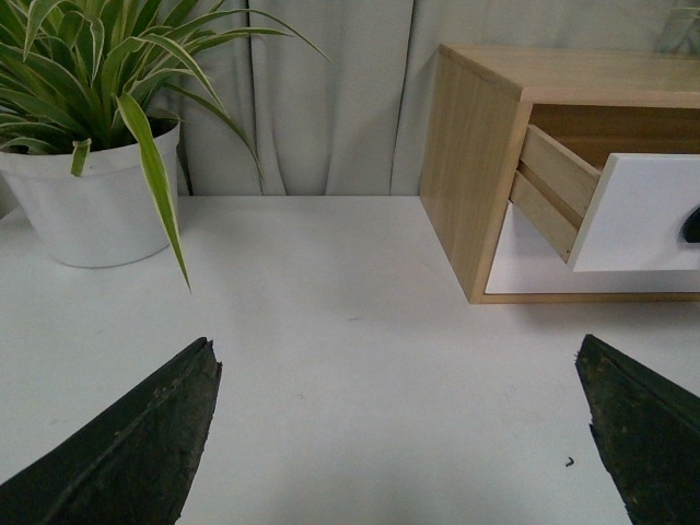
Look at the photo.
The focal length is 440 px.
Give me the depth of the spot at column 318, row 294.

Depth: 45.3 centimeters.

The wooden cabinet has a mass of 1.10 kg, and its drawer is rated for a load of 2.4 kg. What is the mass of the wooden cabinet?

The mass of the wooden cabinet is 1.10 kg.

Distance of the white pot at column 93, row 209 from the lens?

About 41.6 centimeters from the camera.

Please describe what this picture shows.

The picture shows a white surface with a leafy green plant in a white pot on the left, a small wooden cabinet with an open drawer on the right, a grey curtain behind them, and two dark gripper fingers in the foreground.

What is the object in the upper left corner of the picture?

It is a potted plant with long green leaves.

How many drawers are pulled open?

One drawer

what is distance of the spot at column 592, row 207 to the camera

Maybe 26.6 centimeters.

